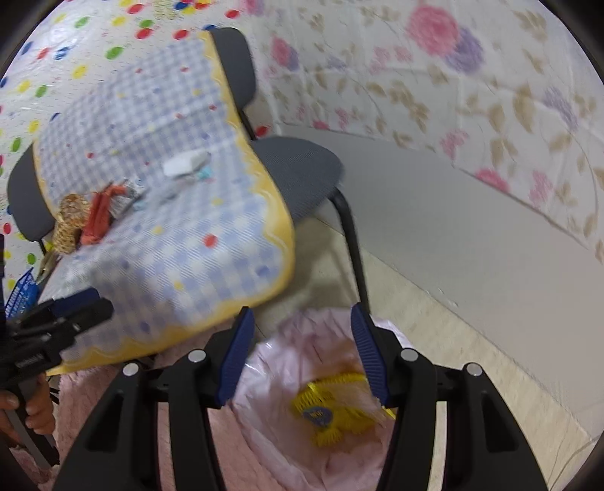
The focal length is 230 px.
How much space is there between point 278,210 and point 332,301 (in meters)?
0.504

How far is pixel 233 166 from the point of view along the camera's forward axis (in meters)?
0.373

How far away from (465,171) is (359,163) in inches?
12.03

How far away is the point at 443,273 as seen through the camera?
0.538 meters

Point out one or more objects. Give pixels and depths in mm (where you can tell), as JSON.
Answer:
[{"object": "pink-lined bin", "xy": [325, 378], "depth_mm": 381}, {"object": "yellow net", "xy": [332, 416]}]

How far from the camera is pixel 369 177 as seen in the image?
0.593m

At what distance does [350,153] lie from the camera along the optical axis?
599mm

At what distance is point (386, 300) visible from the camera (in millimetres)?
659

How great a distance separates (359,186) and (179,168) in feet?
1.599

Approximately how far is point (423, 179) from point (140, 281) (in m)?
0.547

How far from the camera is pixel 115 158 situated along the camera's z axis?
39.0cm

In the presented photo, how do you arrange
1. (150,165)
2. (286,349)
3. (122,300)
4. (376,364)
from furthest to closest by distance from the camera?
(150,165) > (286,349) > (122,300) > (376,364)

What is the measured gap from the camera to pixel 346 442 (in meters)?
0.319

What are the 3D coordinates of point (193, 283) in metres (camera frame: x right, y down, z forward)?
(-0.119, 0.032, 0.235)

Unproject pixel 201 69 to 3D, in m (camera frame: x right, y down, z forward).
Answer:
(-0.234, -0.434, 0.376)

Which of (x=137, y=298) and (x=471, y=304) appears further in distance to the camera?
(x=471, y=304)

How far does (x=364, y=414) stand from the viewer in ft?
1.037

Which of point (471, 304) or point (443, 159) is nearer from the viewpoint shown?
point (443, 159)
